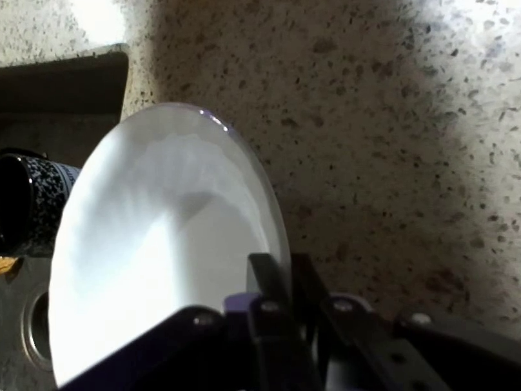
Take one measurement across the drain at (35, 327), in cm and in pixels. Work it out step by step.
Physical span ~ 8.4 cm
Edge pixels: (34, 300), (37, 366)
Apparent span = sqrt((37 - 34)**2 + (366 - 300)**2) = 66 px
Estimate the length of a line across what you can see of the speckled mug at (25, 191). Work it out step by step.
Physical span ~ 8.7 cm
Edge pixels: (5, 256), (38, 154)
Apparent span = sqrt((38 - 5)**2 + (256 - 154)**2) = 107 px
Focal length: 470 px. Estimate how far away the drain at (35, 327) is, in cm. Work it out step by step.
Distance from the camera = focal length * physical span / apparent span = 470 * 8.4 / 66 = 59.8 cm
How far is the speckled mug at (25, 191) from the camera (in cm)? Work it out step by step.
Distance from the camera = focal length * physical span / apparent span = 470 * 8.7 / 107 = 38.2 cm
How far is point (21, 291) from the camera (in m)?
0.64
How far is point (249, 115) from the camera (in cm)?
24.8
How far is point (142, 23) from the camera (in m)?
0.30
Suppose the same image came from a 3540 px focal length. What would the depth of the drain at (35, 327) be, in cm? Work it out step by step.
Distance from the camera = focal length * physical span / apparent span = 3540 * 8.4 / 66 = 450.5 cm
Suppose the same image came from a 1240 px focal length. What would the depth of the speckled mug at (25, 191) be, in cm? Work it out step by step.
Distance from the camera = focal length * physical span / apparent span = 1240 * 8.7 / 107 = 100.8 cm
